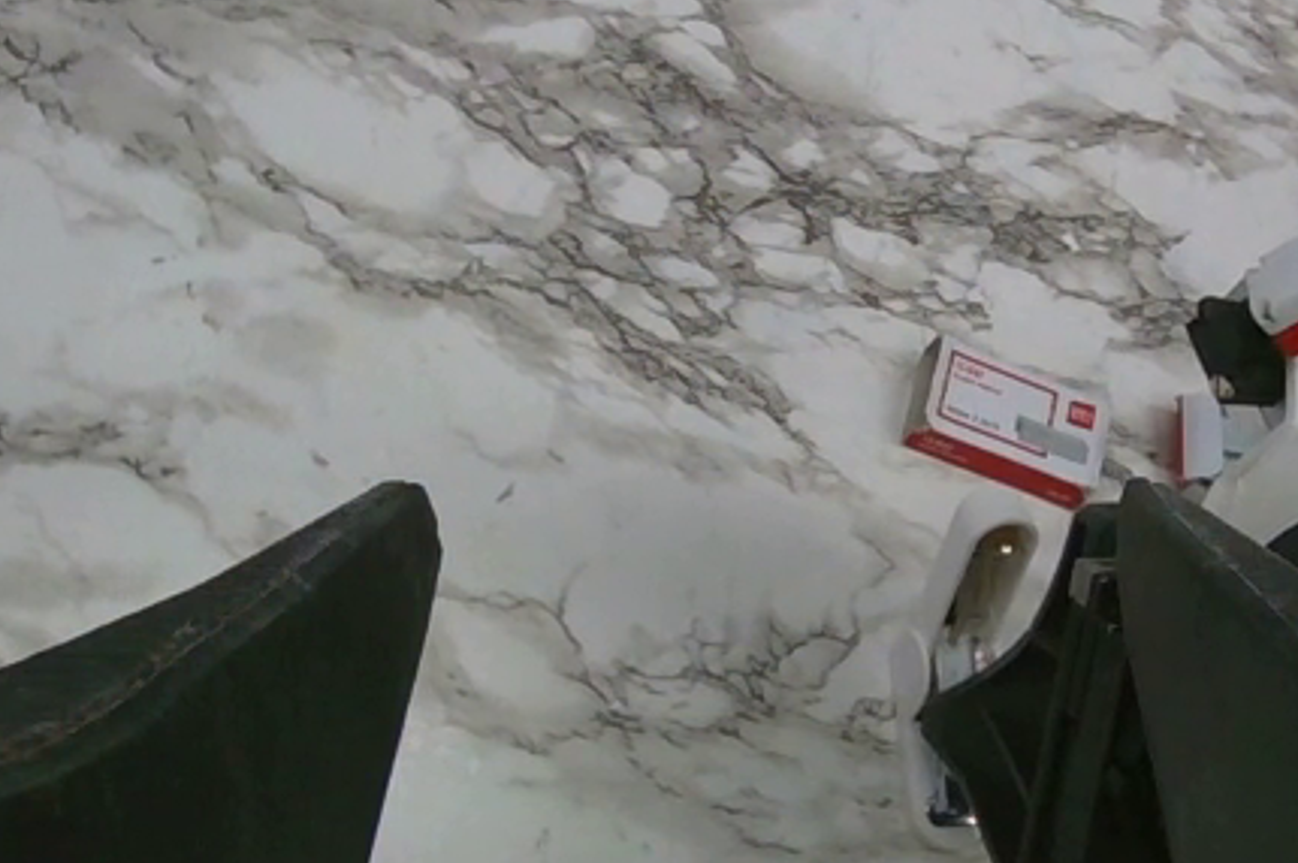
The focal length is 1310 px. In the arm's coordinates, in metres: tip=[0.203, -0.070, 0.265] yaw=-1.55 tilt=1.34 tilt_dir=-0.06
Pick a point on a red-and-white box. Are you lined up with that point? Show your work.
Red-and-white box: pixel (997, 420)
Spot straight below the gripper: (514, 801)
Offset right in the image ≈ 0.150 m
Offset up in the image ≈ 0.129 m
Image right, in the arm's axes = (cos(yaw), sin(yaw)) = (cos(-1.55), sin(-1.55)) = (0.021, -1.000)
Image up, in the arm's axes = (-sin(yaw), cos(yaw)) = (1.000, 0.021)
Move = offset right × image right + offset up × image up = 0.150 × (0.021, -1.000) + 0.129 × (1.000, 0.021) = (0.132, -0.147) m
Target = tip + move = (0.203, -0.070) + (0.132, -0.147) = (0.335, -0.217) m
Length of the move = √(0.132² + (-0.147)²) = 0.198 m
Lined up (within 0.02 m)? 0.198 ≥ 0.02, so no
